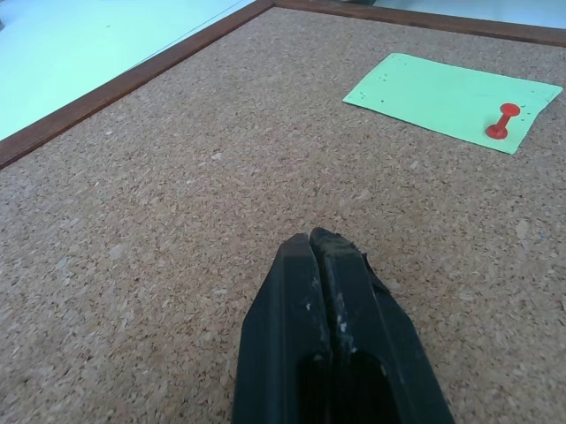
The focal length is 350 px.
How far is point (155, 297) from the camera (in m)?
0.10
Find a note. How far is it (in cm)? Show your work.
Pixel: (442, 93)
Opposite edges: (358, 83), (534, 120)
Size in the image = sqrt((534 - 358)^2 + (120 - 83)^2) = 180 px
Real size ≈ 7.8 cm
Depth = focal length * real size / size in the image = 350 * 7.8 / 180 = 15.2 cm
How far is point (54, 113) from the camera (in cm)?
17.4
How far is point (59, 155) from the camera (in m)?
0.15
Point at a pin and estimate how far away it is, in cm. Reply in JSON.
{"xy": [500, 123], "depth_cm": 13.6}
